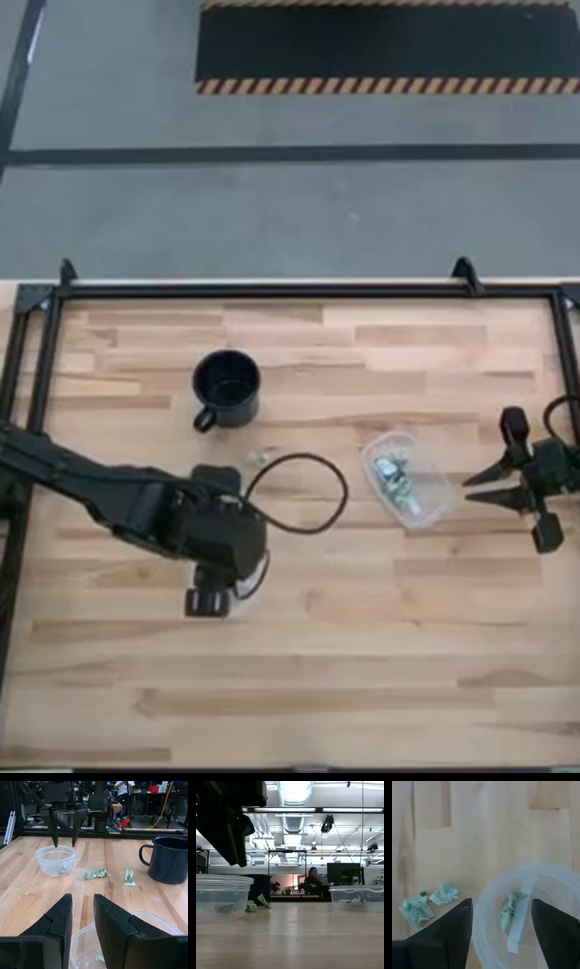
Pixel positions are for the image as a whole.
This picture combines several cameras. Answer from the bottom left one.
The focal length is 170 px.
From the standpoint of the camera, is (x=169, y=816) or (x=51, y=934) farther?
(x=169, y=816)

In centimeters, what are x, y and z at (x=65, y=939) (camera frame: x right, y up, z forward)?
(-1.1, -2.5, 6.5)

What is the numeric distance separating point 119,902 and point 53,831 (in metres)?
0.221

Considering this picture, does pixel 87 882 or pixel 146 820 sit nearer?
pixel 87 882

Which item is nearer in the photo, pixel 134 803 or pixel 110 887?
pixel 110 887

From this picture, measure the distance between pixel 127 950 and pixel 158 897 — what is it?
35.1cm

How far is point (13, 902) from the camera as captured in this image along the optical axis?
342 millimetres

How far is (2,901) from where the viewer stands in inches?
13.49

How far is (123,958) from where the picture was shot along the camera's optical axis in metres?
0.068

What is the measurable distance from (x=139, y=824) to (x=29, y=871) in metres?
3.473

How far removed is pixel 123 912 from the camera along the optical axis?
8.2 cm

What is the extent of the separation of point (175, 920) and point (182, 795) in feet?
13.320

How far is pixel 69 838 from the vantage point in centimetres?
72.6

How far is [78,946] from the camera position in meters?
0.264

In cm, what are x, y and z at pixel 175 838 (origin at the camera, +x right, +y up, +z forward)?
(20.9, 9.5, 47.3)

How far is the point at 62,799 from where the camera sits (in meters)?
0.342

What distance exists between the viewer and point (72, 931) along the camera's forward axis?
0.951 feet

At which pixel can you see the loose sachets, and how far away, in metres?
[93, 875], 0.447 metres
